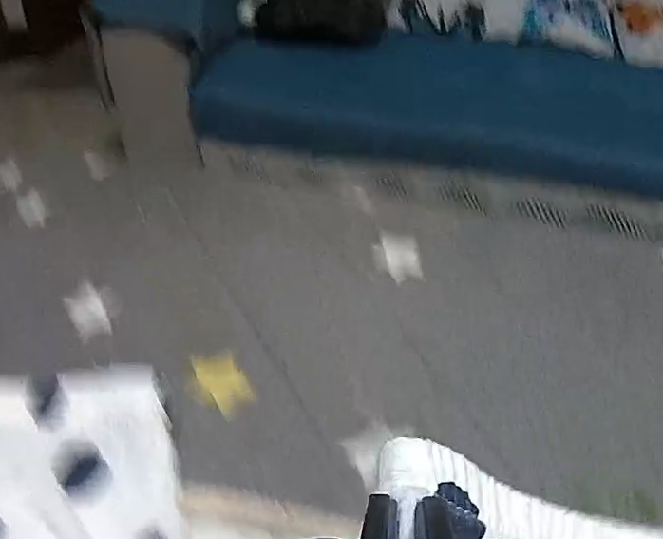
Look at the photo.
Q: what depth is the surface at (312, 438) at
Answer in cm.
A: 25
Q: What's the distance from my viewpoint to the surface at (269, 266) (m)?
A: 0.33
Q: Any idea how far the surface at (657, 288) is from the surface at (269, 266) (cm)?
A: 18
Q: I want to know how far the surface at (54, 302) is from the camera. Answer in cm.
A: 32
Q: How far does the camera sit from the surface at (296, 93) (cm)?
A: 118
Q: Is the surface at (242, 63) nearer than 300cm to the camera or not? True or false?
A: True.
